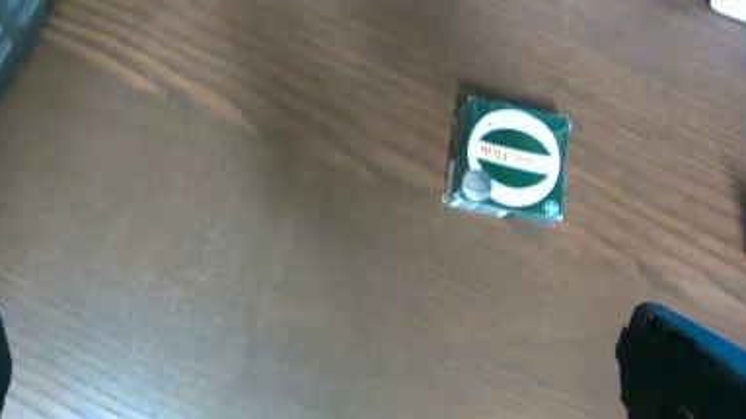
the green Zam-Buk box at (509, 139) - width - 0.065 meters
